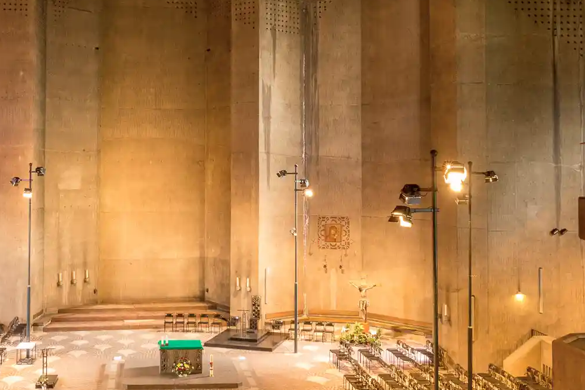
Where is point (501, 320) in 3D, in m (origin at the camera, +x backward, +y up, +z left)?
(-20.87, -3.48, -5.78)

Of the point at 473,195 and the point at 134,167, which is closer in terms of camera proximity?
the point at 473,195

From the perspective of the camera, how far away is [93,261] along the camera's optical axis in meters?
25.3

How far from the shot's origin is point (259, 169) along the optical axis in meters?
24.5

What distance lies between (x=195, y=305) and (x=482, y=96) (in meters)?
12.6

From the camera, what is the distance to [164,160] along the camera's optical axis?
85.7 feet

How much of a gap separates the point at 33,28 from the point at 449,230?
14939mm

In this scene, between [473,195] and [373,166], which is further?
[373,166]

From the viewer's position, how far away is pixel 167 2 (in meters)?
25.8

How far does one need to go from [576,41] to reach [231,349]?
13927 mm

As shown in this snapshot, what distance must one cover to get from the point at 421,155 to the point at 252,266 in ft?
22.6

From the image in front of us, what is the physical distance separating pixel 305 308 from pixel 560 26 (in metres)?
12.5

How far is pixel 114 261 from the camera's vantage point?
2580cm

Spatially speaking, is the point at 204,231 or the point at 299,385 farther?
the point at 204,231

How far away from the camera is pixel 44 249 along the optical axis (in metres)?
23.6

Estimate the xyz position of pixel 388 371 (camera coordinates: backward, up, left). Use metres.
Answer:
(-19.69, -4.71, -2.52)

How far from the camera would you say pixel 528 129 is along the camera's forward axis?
2124 cm

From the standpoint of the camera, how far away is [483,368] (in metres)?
20.9

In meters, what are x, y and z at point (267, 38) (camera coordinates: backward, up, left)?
(-24.62, 5.59, 0.91)

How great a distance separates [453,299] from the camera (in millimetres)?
21441

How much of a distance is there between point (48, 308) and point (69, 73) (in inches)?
332
